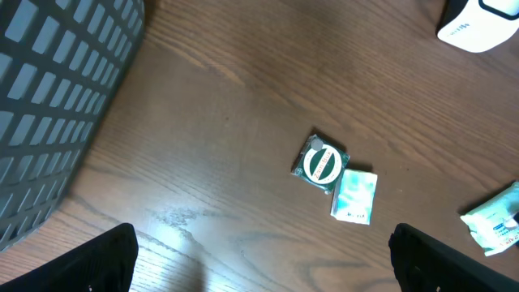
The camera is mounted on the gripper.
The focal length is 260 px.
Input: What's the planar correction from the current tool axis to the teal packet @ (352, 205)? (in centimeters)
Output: 13.0 right, then 17.0 down
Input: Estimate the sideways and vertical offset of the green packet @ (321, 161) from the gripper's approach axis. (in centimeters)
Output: 8.5 right, then 11.3 down
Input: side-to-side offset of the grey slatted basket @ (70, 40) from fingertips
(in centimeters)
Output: 15.4 left
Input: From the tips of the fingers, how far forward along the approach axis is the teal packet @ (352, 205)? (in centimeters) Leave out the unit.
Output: 23.1
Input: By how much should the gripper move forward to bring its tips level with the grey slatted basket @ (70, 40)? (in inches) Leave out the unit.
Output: 6.1
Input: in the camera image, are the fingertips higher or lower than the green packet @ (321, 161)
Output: lower
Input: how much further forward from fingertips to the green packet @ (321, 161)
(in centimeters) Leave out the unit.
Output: 25.9
